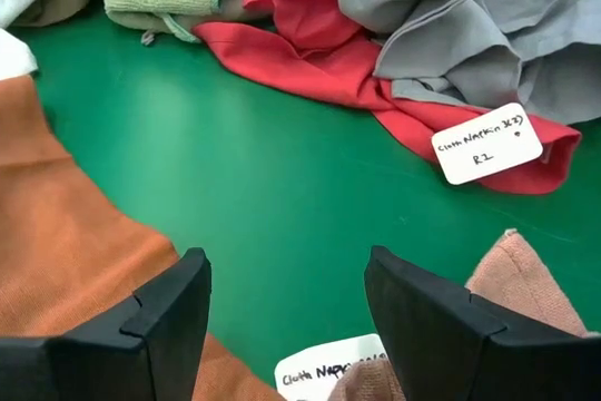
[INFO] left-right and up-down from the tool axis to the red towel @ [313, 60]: right: 0.036 metres and up: 0.065 metres
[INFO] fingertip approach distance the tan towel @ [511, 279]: 0.062 metres
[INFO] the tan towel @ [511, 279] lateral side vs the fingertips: right
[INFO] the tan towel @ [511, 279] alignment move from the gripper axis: right: 0.121 metres and down: 0.042 metres
